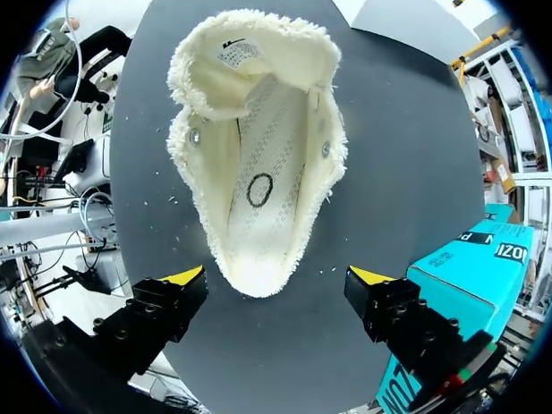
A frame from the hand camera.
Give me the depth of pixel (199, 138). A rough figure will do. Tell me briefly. 0.10 metres or so.
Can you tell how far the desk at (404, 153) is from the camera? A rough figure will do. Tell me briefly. About 0.20 metres.
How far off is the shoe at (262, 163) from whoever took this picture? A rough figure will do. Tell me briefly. 0.18 metres from the camera.
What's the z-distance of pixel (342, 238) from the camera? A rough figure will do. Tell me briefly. 0.20 metres, roughly.
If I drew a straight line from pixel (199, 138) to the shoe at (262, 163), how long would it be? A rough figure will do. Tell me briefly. Looks like 0.08 metres.
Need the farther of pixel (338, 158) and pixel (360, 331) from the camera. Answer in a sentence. Pixel (360, 331) is farther.
